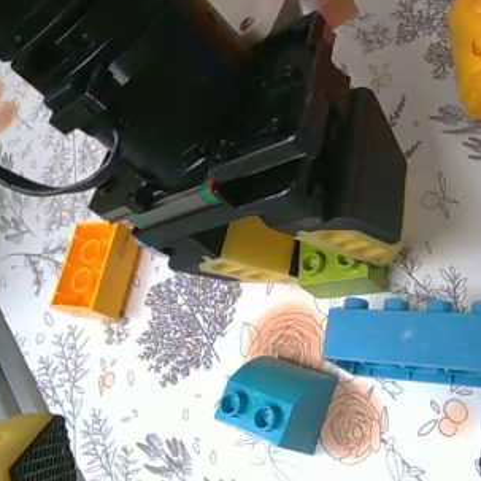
For an observer opposite the camera and looking at it, does the orange brick located at [94, 265] appear to the right of the long blue brick located at [421, 345]?

yes

Suppose the image is mirrored top-to-bottom; is the orange brick located at [94, 265] then positioned higher in it than the long blue brick located at [421, 345]?

no

Suppose a depth sensor read the orange brick located at [94, 265] as exactly as far away as the long blue brick located at [421, 345], and the reading for the long blue brick located at [421, 345] was accurate. Was the reading for the orange brick located at [94, 265] too low or too high?

too low

If tape were laid horizontally from the left edge of the picture, which would it reach only using more tape, the orange brick located at [94, 265] or the sloped blue brick located at [272, 402]?

the sloped blue brick

Suppose a gust pushed the long blue brick located at [421, 345] leftward in the camera's view. Would that bring it nearer to the sloped blue brick located at [272, 402] side to side?

yes

